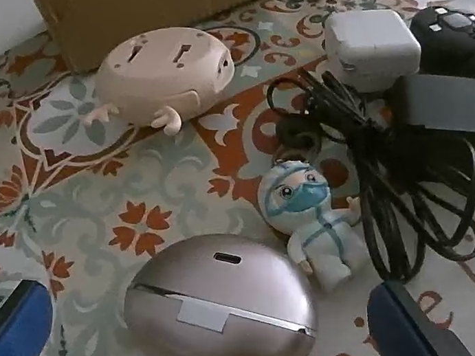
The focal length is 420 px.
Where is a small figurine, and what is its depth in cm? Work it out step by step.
Position in the image: (295, 193)
Edges: (270, 170), (358, 268)
Apparent span = √((358 − 270)² + (268 − 170)²) = 132 px
Actual span ≈ 4.8 cm
Distance = focal length × actual span / apparent span = 420 × 4.8 / 132 = 15.3 cm
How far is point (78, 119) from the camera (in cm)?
23.7
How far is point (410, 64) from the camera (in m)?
0.189
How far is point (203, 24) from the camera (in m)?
0.281
